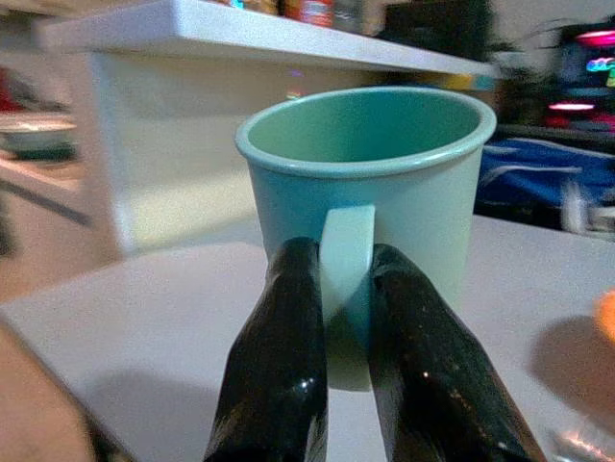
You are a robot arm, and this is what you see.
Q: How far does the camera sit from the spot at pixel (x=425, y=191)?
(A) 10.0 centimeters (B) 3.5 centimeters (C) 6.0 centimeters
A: A
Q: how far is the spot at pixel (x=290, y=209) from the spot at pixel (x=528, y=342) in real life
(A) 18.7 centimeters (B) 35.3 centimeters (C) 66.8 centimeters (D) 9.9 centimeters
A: B
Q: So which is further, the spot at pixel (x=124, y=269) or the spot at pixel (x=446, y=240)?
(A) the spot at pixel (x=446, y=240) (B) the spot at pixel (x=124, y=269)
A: B
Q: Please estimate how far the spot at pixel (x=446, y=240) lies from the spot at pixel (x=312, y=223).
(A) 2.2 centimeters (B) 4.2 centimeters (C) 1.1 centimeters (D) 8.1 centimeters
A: B
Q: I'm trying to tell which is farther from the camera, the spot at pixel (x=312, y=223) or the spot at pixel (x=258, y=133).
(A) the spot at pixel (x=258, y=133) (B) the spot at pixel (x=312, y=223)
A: A
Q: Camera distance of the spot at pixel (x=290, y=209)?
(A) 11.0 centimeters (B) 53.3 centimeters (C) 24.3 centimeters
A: A
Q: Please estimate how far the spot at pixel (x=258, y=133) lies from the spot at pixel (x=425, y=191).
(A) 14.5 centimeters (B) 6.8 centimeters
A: B
